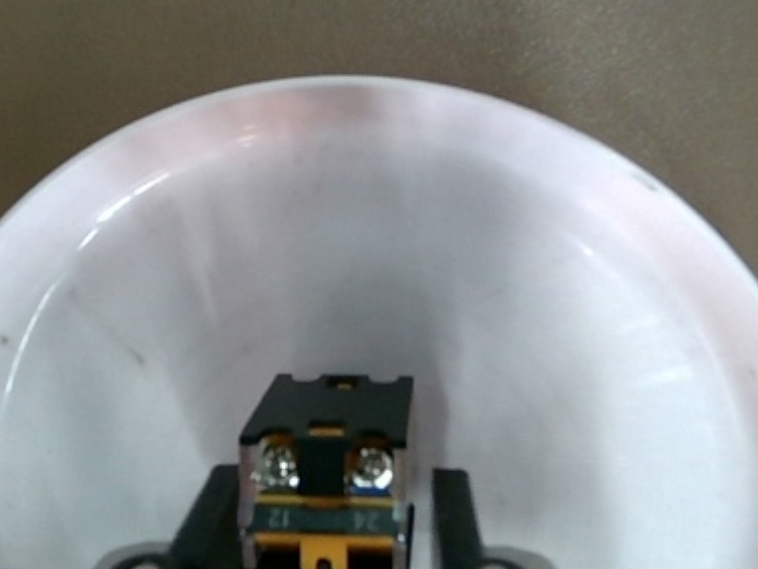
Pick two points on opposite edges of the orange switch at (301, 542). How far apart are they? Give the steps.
Physical span ≈ 3.0 cm
Edges: (238, 544), (411, 541)
Apparent span = √((411 - 238)² + (544 - 541)²) = 173 px
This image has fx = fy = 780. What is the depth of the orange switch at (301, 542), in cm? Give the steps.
Depth = focal length × physical span / apparent span = 780 × 3.0 / 173 = 13.5 cm
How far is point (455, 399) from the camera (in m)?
0.160
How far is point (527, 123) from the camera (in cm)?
14.1
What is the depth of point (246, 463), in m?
0.137
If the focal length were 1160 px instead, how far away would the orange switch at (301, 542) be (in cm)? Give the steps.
Depth = focal length × physical span / apparent span = 1160 × 3.0 / 173 = 20.1 cm
